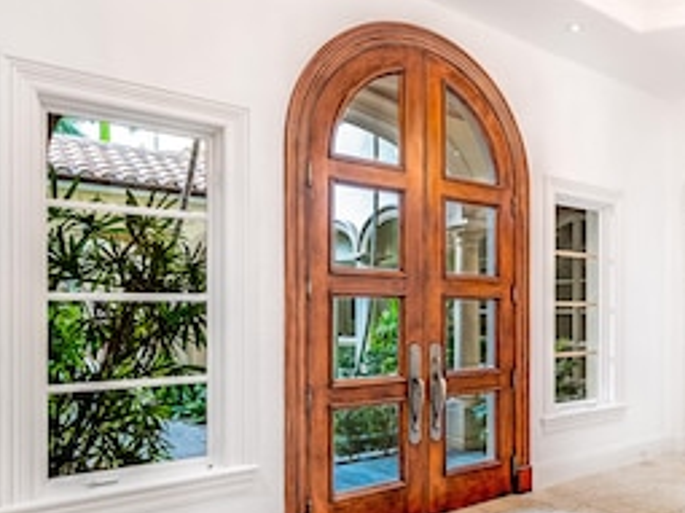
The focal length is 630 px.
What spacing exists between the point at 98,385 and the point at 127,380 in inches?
6.1

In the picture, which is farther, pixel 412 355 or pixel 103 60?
pixel 412 355

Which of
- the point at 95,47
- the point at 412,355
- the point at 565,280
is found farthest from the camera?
the point at 565,280

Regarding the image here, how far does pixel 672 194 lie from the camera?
5.79m

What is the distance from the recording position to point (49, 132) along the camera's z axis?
3762 mm

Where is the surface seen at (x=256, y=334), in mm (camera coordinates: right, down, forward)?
(-406, 456, 3841)

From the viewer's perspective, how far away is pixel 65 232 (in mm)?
3689

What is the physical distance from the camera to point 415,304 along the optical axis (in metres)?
4.33

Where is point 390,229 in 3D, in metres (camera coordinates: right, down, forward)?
(0.39, -0.17, 4.38)

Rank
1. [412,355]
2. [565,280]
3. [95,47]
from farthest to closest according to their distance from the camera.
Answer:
[565,280] > [412,355] > [95,47]

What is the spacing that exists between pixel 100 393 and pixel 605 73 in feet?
15.2

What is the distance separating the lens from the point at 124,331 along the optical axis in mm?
3808

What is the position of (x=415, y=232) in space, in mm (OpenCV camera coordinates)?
(549, -156, 4375)

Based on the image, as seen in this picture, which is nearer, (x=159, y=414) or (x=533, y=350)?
(x=159, y=414)

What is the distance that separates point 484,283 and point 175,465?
7.54 ft

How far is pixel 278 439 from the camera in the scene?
3840 mm

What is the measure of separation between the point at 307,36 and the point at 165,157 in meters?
1.09

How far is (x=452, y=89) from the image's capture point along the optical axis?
4.62m

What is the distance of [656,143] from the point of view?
580cm

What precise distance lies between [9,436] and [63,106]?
61.3 inches

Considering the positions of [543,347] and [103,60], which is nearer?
[103,60]

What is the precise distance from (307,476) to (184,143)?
2053mm

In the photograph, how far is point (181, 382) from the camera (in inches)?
148
